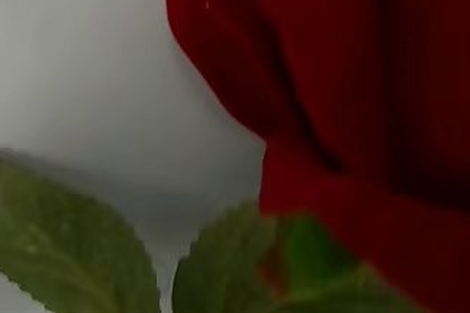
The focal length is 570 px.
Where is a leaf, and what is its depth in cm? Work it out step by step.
Location: (84, 264)
Edge pixels: (14, 283), (87, 197)
Size in the image = sqrt((87 - 14)^2 + (283 - 197)^2) = 113 px
Physical size: about 1.9 cm
Depth = focal length * physical size / size in the image = 570 * 1.9 / 113 = 9.6 cm
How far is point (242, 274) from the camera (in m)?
0.098
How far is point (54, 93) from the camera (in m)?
0.100
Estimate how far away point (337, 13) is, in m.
0.077
